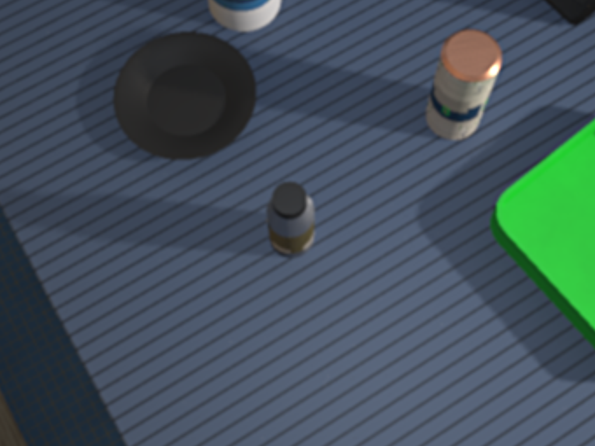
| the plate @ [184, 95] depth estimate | 98.6 cm |
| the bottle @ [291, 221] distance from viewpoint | 85.1 cm |
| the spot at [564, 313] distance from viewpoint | 91.1 cm |
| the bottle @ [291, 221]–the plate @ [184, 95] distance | 21.4 cm |
